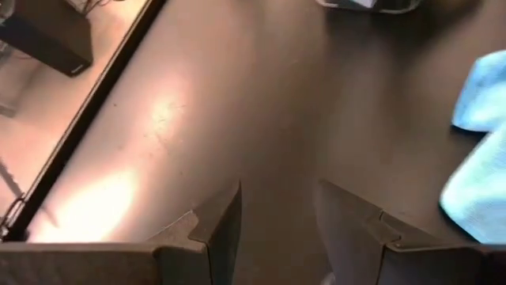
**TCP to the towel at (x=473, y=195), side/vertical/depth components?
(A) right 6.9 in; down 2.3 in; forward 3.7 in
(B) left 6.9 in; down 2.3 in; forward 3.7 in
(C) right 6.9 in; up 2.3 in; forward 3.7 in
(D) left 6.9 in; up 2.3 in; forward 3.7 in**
(A)

